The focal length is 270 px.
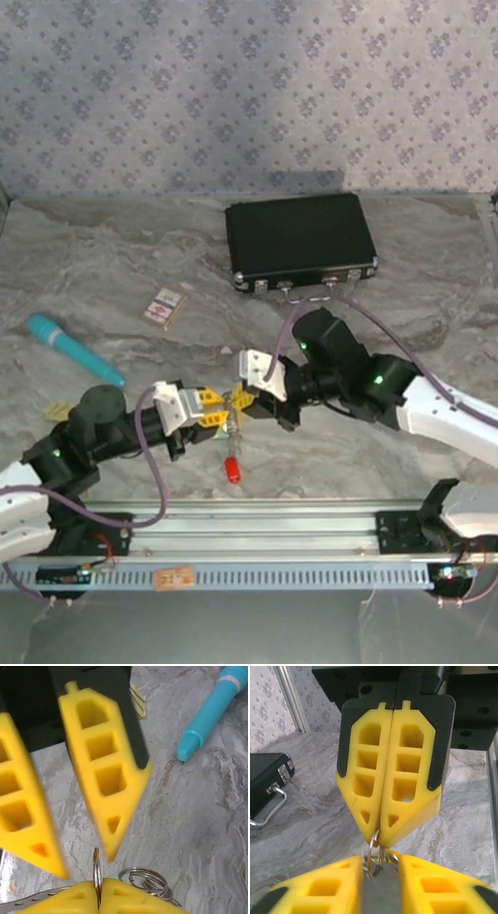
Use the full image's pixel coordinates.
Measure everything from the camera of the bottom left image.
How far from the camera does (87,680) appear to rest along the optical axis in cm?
9.6

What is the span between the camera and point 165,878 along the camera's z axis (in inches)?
11.24

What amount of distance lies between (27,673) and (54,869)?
7.7 cm

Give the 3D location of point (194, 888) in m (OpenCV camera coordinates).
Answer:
(0.072, 0.103, 0.284)

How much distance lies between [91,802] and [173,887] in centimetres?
22.1

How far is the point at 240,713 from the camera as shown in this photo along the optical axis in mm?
451

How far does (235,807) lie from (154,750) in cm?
12.9

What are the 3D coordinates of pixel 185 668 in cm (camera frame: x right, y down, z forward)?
(11.3, -22.7, 51.2)

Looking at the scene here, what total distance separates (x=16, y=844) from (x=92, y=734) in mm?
46

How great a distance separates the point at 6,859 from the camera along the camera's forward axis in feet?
0.906

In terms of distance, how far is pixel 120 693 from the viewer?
0.098 meters

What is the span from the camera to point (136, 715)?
3.91 inches

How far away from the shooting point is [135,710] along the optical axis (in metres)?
0.099

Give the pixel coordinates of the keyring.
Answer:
(96,864)

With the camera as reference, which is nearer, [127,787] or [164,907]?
[164,907]

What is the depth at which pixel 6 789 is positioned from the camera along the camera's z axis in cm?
9.5

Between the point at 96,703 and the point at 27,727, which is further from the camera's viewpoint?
the point at 27,727

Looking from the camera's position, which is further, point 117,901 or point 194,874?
point 194,874
